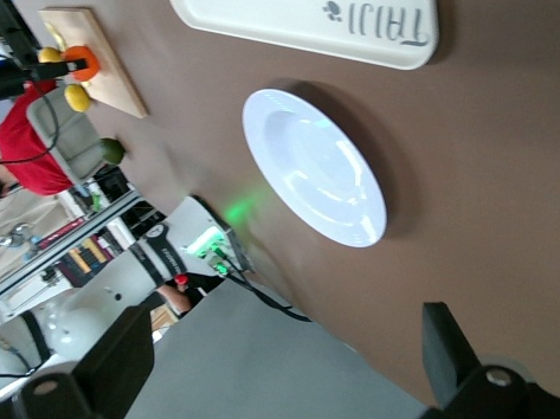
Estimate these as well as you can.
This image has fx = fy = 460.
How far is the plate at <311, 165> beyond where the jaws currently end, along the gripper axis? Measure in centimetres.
40.6 centimetres along the approach axis.
